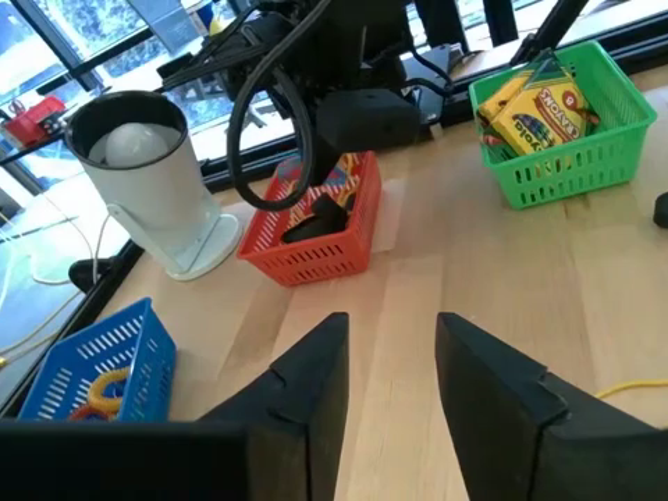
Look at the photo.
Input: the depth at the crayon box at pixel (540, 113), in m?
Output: 0.363 m
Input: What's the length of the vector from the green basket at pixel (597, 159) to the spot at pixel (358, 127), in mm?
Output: 180 mm
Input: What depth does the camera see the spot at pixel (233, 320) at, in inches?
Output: 16.9 in
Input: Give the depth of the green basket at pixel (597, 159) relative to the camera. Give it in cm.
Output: 31.6 cm
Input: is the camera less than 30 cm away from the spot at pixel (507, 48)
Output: no
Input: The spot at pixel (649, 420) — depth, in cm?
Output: 21.7 cm
